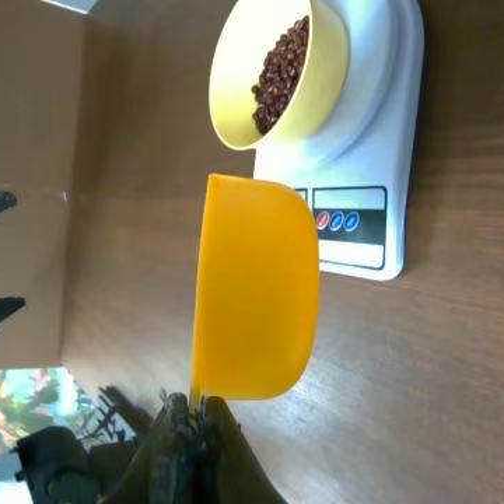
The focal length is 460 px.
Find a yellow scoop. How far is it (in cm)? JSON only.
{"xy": [256, 275], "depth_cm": 10.4}
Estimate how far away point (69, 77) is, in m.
1.02
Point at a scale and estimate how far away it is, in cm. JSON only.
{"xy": [343, 167], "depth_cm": 32.2}
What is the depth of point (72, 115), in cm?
103.5
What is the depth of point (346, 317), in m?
0.34
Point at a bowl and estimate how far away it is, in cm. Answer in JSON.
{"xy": [254, 25], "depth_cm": 35.0}
